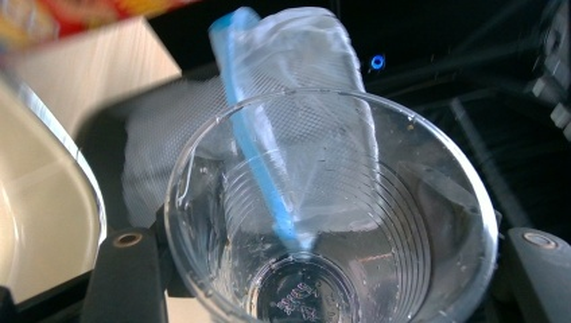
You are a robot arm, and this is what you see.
From this vantage point, how far off is point (x=337, y=57)? Reply in plain English. The depth is 221 mm.
How far is point (x=232, y=70) from where the picture was taken? Reply in plain English. Depth: 234 mm.
Which sits closer to the camera, point (x=78, y=260) or point (x=97, y=163), in this frame? Reply in plain English. Point (x=78, y=260), by the look of it.
Distance of point (x=154, y=72) from the lens? Reply in plain English. Roughly 473 mm.
Looking at this photo, would you say point (x=92, y=111) is nearer to the camera than point (x=162, y=154)? Nope.
Can you estimate how far point (x=97, y=163) is from point (x=162, y=154)? Reply in plain English. It's about 71 mm.
Let me check the distance from point (x=154, y=72) to point (x=337, y=57). Reply in plain English. About 363 mm apart.
